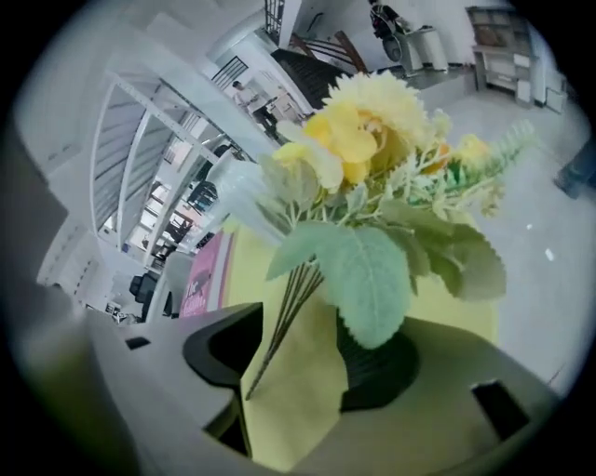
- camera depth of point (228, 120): 892 mm.
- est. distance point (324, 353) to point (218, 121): 1470 mm.
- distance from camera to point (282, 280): 174 mm.
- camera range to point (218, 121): 874 mm.
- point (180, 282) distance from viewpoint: 774 mm.
